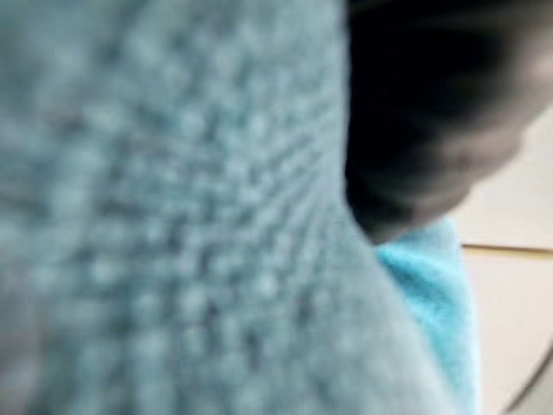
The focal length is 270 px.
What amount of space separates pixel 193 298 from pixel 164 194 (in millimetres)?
25

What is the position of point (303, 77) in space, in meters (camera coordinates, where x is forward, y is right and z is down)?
(0.071, 0.006, -0.038)

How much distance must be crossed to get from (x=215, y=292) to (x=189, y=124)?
1.56 inches

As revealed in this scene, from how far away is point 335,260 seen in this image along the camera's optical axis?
3.03 inches

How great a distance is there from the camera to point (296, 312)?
0.065 metres

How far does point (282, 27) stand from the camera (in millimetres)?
63

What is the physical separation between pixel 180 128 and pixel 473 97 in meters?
0.063

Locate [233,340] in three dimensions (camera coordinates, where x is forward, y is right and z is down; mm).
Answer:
(61, -11, 26)

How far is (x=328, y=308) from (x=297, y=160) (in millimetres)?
40

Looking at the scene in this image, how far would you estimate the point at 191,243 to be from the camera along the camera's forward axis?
0.064 meters

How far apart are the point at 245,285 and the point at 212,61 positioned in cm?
5.2

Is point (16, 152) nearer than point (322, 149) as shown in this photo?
Yes

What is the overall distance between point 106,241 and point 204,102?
0.126ft

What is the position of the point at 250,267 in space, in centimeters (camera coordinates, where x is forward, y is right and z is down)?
(6.6, -0.8, 1.1)

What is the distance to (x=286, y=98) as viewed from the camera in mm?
70

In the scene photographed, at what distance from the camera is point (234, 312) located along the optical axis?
63 mm

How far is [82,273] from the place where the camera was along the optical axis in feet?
0.193

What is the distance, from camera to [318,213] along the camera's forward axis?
79 mm

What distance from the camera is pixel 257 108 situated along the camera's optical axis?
0.067m
